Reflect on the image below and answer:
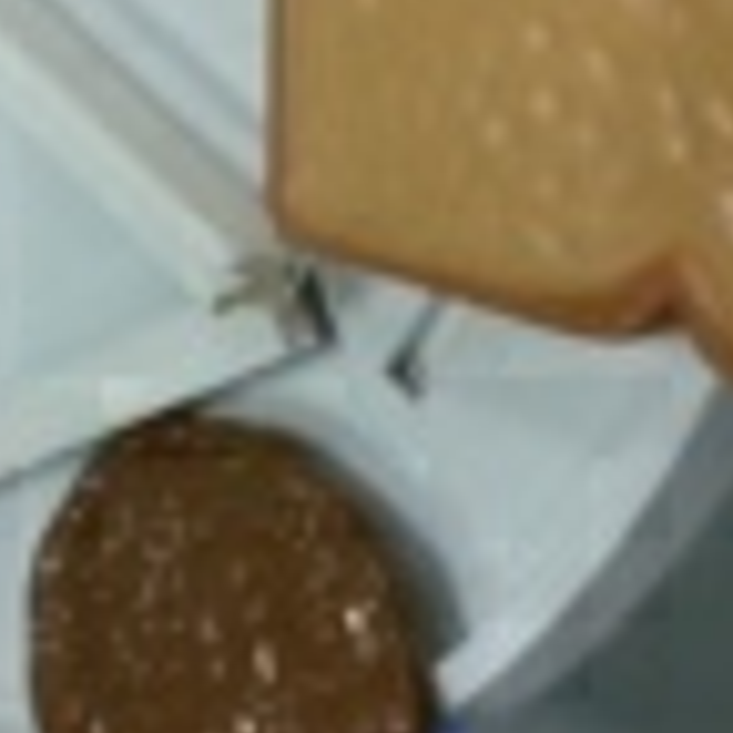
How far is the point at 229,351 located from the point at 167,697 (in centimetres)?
5.0

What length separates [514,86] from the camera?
138mm

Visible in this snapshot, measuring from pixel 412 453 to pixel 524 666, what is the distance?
2.8 cm

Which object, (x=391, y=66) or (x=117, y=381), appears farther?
(x=117, y=381)

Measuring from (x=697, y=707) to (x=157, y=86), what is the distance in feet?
0.494

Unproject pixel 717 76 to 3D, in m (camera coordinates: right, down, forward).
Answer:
(0.028, -0.023, 0.122)

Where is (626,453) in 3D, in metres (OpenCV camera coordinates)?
(0.026, 0.009, 0.151)

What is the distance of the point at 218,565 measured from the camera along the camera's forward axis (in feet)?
0.635

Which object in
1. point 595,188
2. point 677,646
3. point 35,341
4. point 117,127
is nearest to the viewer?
point 595,188

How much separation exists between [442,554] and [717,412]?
4.4 centimetres

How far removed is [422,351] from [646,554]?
3.5 cm

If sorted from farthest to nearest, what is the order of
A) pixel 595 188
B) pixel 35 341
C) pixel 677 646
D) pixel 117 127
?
pixel 677 646
pixel 35 341
pixel 117 127
pixel 595 188

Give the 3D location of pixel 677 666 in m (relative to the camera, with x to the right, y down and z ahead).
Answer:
(0.054, 0.052, 0.268)

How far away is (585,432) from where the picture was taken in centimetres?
16.3

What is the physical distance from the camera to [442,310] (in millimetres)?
172

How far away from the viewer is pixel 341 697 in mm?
180

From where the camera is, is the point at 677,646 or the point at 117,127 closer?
the point at 117,127

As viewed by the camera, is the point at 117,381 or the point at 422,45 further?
the point at 117,381

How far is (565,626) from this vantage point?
16.4 centimetres

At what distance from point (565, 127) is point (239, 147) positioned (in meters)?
0.052

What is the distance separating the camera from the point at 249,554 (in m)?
0.190

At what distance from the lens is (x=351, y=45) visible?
15.3 centimetres

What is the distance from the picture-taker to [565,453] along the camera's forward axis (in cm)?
16.6
